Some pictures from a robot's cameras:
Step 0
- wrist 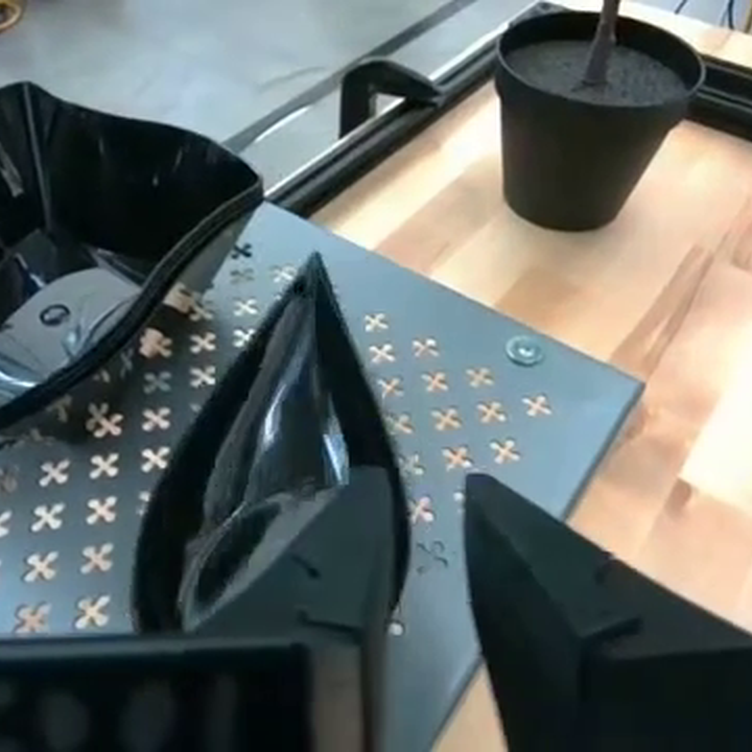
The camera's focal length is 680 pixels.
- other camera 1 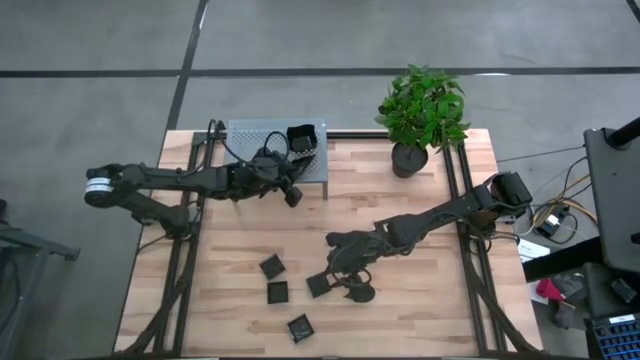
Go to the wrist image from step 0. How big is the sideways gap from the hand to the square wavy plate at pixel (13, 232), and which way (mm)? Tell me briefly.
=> Best guess: 108 millimetres to the left.
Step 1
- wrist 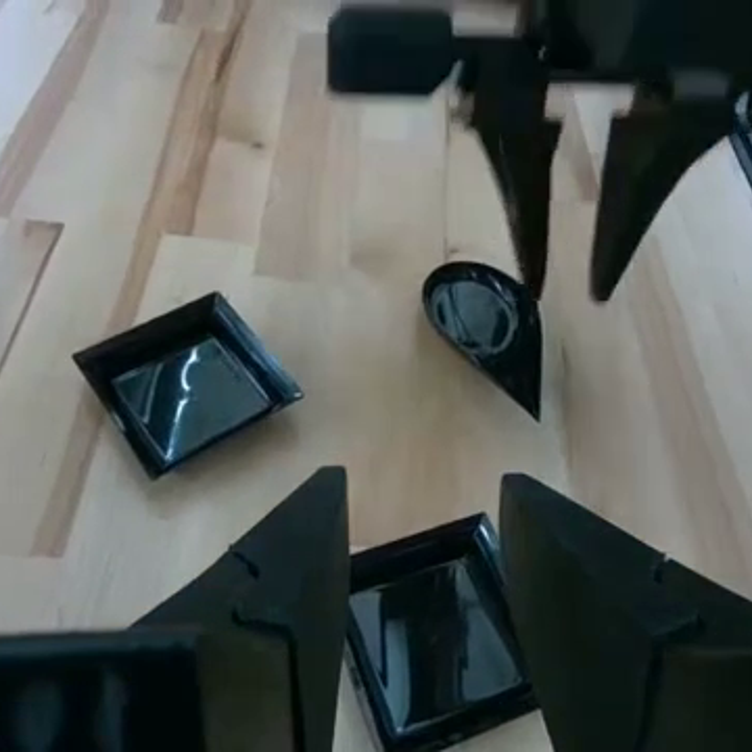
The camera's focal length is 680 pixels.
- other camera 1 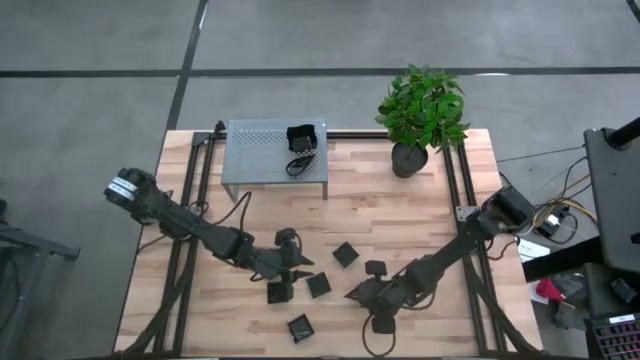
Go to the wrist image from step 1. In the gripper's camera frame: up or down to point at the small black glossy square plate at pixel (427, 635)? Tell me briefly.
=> Looks like down.
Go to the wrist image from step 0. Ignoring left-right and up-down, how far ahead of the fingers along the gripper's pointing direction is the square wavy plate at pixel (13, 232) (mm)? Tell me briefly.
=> 90 millimetres forward.
